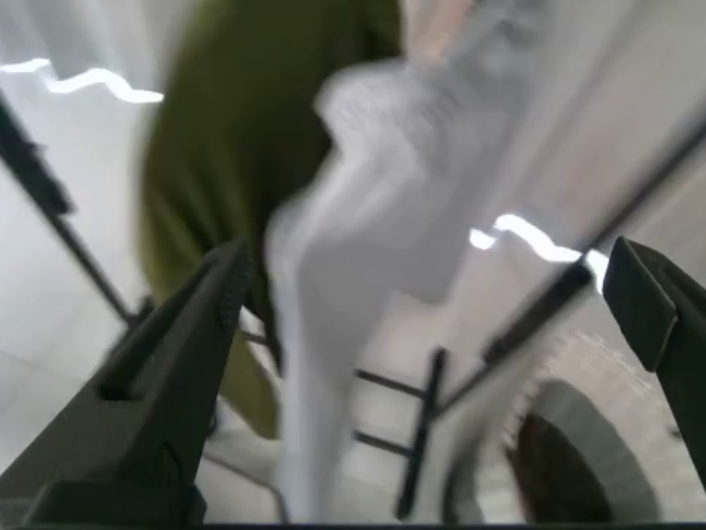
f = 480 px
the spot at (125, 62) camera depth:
4.5ft
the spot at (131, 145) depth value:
4.7ft
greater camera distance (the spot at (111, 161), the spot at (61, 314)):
the spot at (111, 161)
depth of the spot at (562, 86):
3.2ft
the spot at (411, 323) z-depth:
4.1ft
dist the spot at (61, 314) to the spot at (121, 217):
1.0ft
